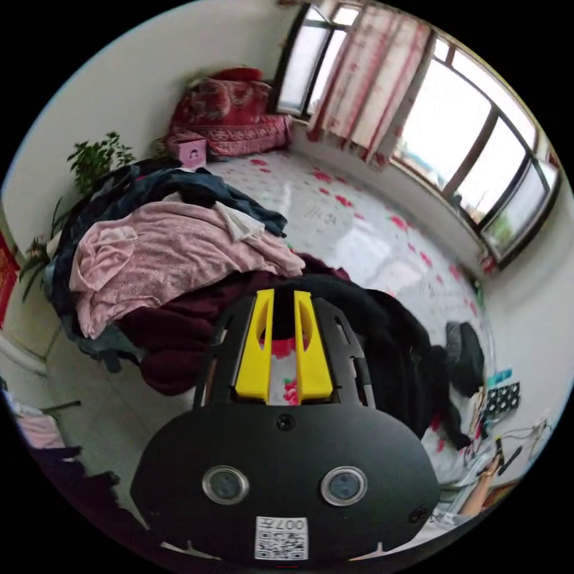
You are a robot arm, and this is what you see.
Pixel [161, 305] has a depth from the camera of 239 mm.
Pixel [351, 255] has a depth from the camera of 562 mm.
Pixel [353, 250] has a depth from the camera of 582 mm.
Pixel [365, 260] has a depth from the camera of 574 mm.
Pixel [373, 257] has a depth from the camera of 600 mm.
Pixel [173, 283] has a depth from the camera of 243 mm.
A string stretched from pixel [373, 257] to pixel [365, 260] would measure 57 mm.
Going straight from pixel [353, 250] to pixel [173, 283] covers 563 mm.
